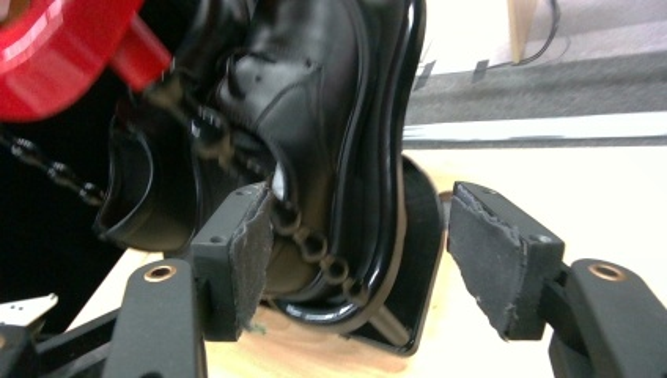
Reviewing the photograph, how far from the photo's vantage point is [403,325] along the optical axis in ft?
0.92

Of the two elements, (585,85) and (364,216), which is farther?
(585,85)

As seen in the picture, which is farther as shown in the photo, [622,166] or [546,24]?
[546,24]

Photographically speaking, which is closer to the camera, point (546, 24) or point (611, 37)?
point (611, 37)

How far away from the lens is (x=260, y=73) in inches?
8.88

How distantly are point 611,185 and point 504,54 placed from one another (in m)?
1.44

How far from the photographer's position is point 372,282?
0.23 m

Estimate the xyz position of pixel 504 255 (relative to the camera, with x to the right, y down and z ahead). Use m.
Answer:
(0.039, 0.015, 0.076)

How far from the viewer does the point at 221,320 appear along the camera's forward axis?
0.244 feet

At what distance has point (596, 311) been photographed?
0.06 metres

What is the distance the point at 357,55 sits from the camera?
246mm

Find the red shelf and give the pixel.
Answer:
(49, 54)

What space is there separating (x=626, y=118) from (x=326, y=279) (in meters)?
1.28

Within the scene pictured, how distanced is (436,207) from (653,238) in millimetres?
171

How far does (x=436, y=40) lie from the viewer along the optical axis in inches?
71.28

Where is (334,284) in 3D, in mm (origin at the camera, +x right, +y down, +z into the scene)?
(2, 63, 226)

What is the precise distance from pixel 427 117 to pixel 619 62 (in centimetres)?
68.6

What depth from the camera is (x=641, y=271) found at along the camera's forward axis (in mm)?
258
